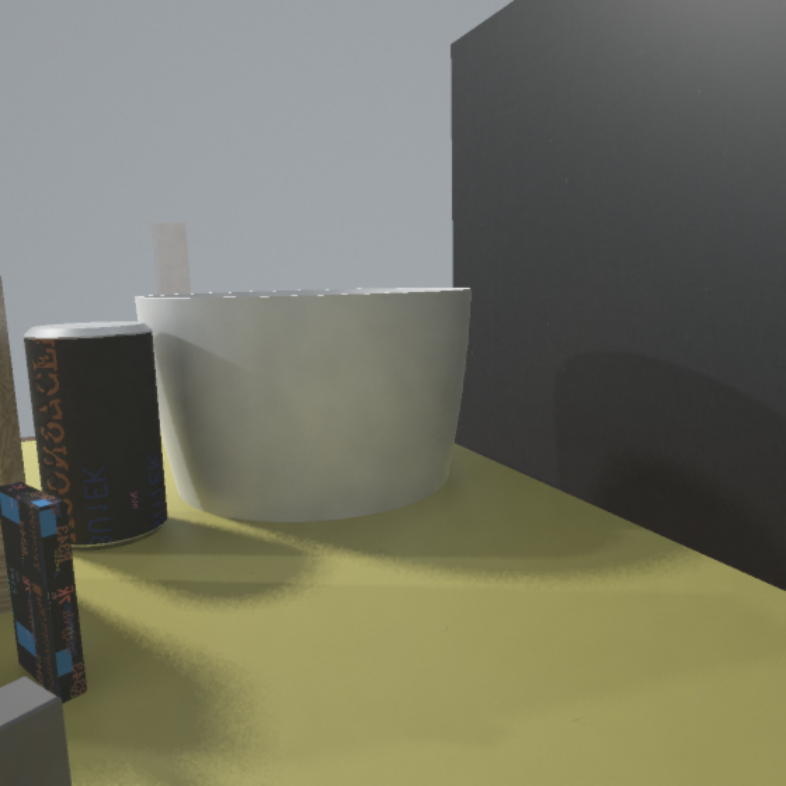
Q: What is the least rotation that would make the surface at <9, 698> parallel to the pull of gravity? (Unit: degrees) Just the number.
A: 90
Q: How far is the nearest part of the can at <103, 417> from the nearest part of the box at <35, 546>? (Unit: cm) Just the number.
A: 10.5
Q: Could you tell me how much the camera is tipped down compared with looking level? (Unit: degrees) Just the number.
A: 10
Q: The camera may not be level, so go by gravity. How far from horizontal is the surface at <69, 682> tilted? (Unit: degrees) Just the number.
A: 90
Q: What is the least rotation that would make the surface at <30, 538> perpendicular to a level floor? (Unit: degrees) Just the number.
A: 0
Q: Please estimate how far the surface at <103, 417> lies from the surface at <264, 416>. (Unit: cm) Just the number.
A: 8.5
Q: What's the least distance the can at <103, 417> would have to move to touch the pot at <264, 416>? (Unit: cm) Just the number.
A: 0.6
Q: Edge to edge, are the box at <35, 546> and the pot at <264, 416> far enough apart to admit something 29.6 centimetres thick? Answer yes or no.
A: No
